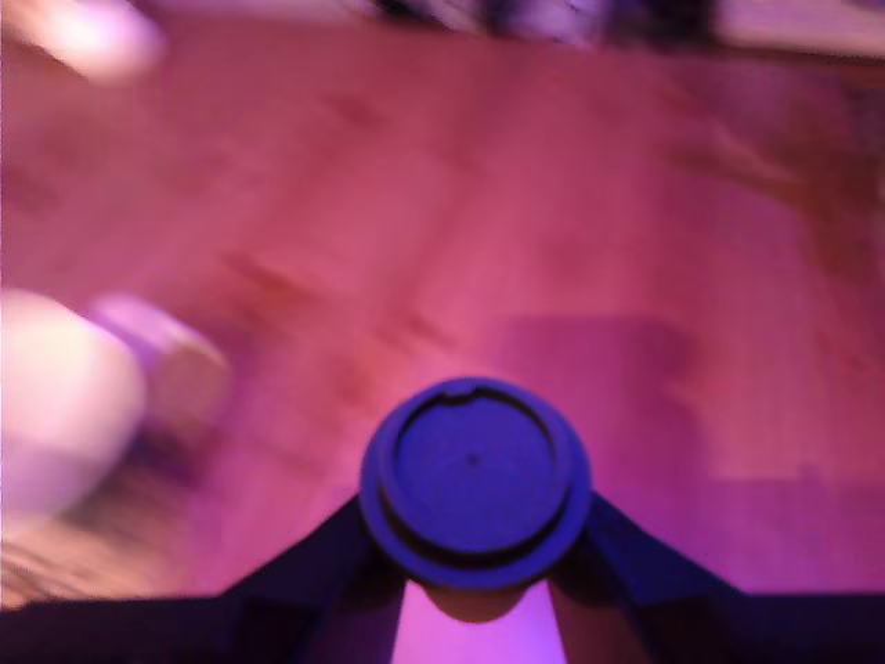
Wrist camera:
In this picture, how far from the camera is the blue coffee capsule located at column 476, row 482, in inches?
It's about 3.4 inches away.
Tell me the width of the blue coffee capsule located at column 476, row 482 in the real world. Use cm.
I'd put it at 3.4 centimetres.
